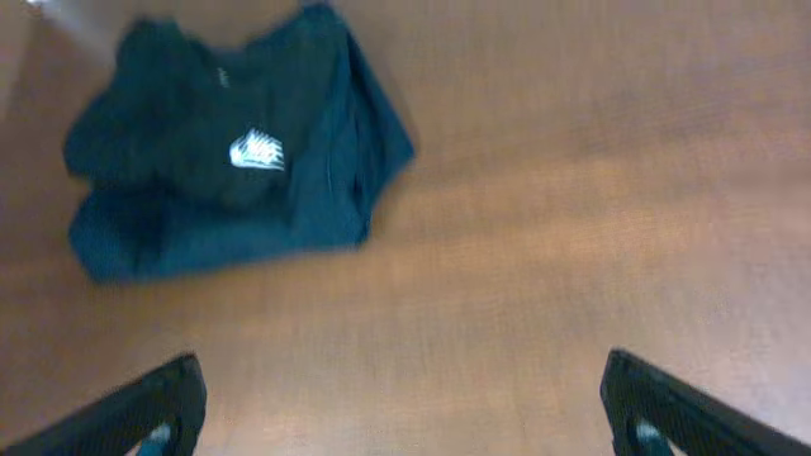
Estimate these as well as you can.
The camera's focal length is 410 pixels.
Give your best guess for how wide the dark cloth at column 184, row 213 is. A rough figure will do. 10 inches
How far off is the dark cloth at column 184, row 213 from whoever took this picture? A rough figure will do. 13 inches
